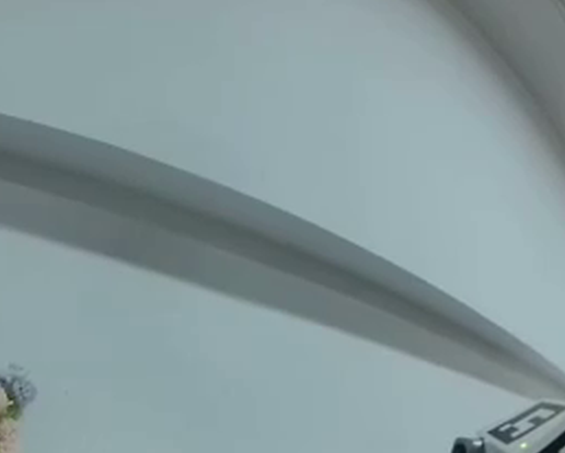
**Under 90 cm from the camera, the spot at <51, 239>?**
Yes.

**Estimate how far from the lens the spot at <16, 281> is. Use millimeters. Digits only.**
496

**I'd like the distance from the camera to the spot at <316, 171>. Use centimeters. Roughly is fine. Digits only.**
73

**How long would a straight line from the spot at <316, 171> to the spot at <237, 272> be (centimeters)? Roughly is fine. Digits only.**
28

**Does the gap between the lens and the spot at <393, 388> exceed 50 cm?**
Yes.

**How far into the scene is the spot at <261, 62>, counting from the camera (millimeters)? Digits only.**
748

